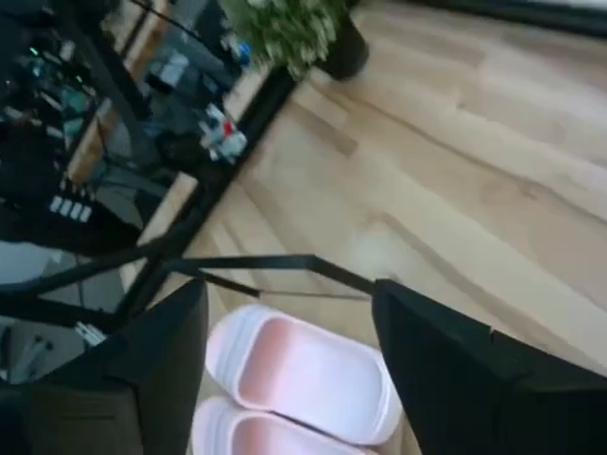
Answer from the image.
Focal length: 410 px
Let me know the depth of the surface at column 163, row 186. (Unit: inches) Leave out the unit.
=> 71.2
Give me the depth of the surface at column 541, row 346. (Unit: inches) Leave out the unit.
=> 13.2
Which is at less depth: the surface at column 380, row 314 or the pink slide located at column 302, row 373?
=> surface at column 380, row 314
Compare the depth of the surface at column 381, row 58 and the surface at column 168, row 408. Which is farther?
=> surface at column 381, row 58
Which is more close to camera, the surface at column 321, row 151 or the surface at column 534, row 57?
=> surface at column 534, row 57
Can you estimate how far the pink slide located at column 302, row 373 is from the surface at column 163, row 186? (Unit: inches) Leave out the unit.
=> 61.7
